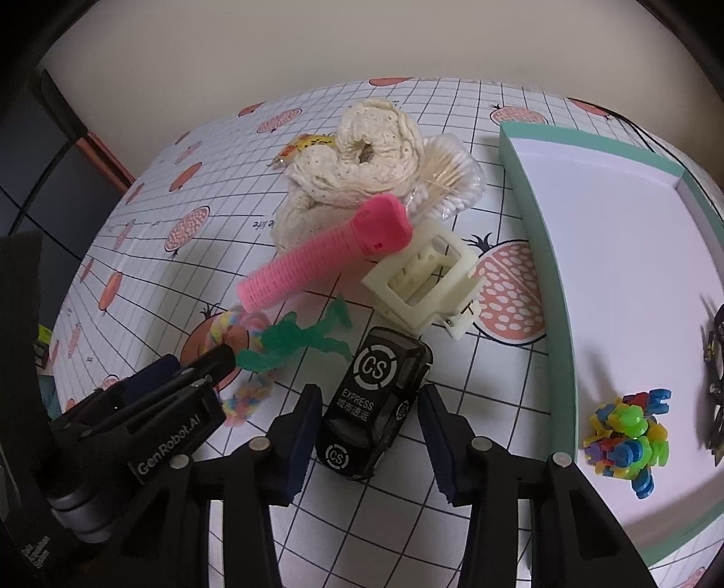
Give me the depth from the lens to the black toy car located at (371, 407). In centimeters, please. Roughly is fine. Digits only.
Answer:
10
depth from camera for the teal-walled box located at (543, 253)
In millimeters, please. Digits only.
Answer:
118
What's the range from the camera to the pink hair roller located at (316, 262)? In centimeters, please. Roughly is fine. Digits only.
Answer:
13
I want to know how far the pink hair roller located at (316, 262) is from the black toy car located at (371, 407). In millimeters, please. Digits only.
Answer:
73
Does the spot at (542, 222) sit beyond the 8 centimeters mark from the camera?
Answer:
Yes
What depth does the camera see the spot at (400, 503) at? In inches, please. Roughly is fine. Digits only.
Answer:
4
